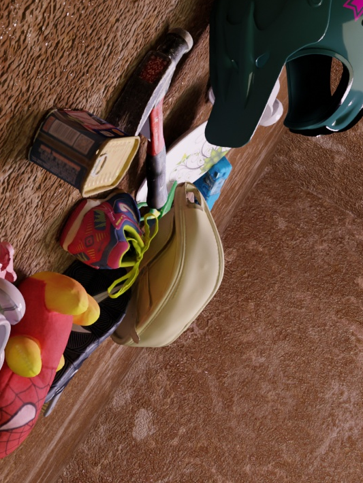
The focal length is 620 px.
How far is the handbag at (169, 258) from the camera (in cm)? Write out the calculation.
Opposite edges: (192, 183), (119, 344)
Real span ≈ 24.8 cm
Apparent span = √((192 − 119)² + (344 − 183)²) = 177 px
Distance from the camera = focal length × real span ÷ apparent span = 620 × 24.8 ÷ 177 = 86.9 cm
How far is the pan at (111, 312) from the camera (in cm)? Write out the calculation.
Opposite edges: (142, 235), (44, 415)
Real span ≈ 34.4 cm
Apparent span = √((142 − 44)² + (415 − 235)²) = 205 px
Distance from the camera = focal length × real span ÷ apparent span = 620 × 34.4 ÷ 205 = 104.0 cm
